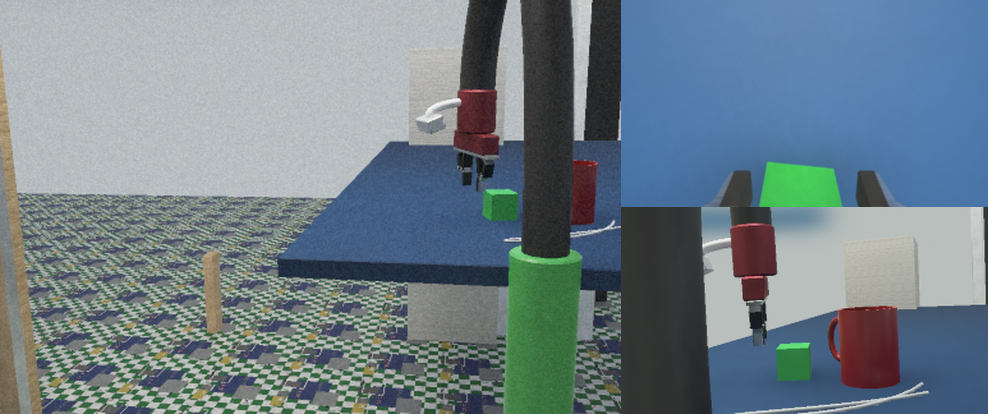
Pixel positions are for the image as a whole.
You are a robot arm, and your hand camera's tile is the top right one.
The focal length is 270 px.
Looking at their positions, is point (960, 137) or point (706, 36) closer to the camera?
point (706, 36)

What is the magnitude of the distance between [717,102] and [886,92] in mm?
108

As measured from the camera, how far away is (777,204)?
0.148m

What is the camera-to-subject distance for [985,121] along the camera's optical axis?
179 mm

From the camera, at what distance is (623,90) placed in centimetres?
16.4

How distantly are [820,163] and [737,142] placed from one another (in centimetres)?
5.9

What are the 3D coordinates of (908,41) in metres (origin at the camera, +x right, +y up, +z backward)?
(0.062, 0.037, -0.159)

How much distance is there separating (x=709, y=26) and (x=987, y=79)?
0.174 metres

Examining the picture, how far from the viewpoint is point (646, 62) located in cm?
15.9

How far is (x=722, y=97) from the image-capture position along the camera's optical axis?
168mm

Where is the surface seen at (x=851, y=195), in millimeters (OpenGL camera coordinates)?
(35, -69, -197)

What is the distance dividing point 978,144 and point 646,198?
9.50 inches

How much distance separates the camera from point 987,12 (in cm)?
15.5

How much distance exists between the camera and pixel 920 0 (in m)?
0.151

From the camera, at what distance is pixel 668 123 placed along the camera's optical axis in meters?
0.173

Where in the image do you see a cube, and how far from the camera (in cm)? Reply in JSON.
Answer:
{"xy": [799, 197], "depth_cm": 15.5}
